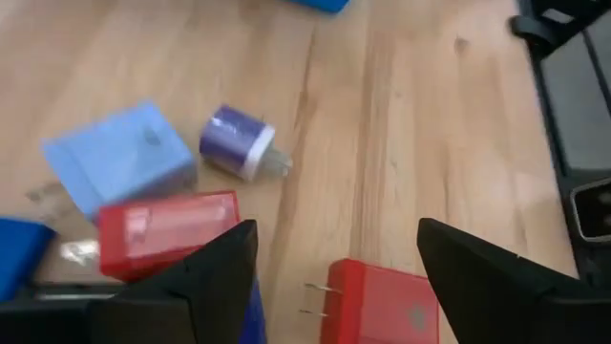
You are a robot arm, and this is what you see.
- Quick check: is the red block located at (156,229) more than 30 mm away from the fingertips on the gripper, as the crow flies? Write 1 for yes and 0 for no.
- 1
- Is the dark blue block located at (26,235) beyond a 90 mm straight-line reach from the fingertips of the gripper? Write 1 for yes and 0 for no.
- 1
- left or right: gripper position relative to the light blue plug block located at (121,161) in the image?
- Right.
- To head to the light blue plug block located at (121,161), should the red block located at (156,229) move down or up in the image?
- Up.
